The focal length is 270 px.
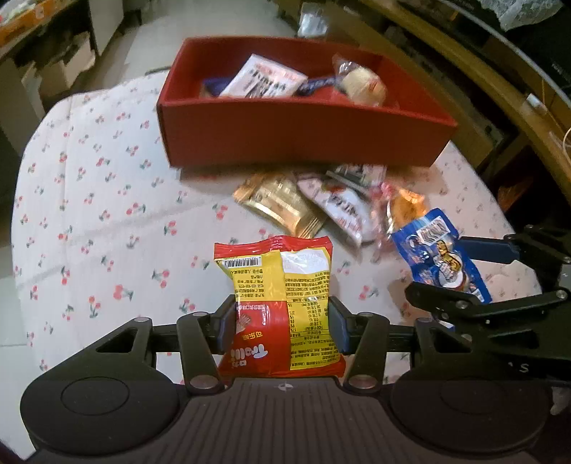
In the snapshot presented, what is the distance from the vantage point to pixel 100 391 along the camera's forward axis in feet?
0.147

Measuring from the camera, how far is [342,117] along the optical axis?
20.5cm

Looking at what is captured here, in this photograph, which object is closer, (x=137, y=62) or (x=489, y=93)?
(x=489, y=93)

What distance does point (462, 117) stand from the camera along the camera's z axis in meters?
0.348

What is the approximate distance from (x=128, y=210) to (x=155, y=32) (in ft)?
4.570

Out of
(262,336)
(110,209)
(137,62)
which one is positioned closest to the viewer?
(262,336)

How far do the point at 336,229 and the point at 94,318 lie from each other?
0.222 m

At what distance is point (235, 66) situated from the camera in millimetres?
306

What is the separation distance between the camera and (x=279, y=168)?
25.3 cm

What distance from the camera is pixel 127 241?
200mm

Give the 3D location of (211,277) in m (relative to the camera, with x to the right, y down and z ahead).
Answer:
(-0.057, 0.035, 0.201)

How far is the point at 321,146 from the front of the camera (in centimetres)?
23.1

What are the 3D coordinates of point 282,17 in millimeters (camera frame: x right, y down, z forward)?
(-20, -1267, 1219)

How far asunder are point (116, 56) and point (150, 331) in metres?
1.326

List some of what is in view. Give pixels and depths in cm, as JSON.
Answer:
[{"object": "box", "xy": [304, 138], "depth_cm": 22.0}, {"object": "worktop", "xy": [106, 199], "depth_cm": 21.3}]

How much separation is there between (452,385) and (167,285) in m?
0.194

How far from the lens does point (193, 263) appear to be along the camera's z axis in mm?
203

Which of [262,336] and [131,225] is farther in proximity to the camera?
[131,225]
